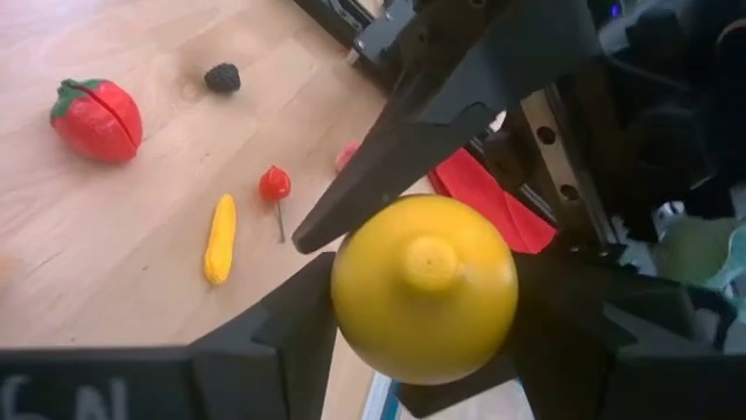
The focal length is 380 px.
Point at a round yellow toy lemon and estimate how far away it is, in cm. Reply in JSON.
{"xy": [426, 281], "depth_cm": 7.6}
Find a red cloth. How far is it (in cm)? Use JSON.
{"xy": [462, 181], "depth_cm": 44.7}
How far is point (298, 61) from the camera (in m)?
0.392
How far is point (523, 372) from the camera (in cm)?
8.3
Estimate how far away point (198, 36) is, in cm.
32.9
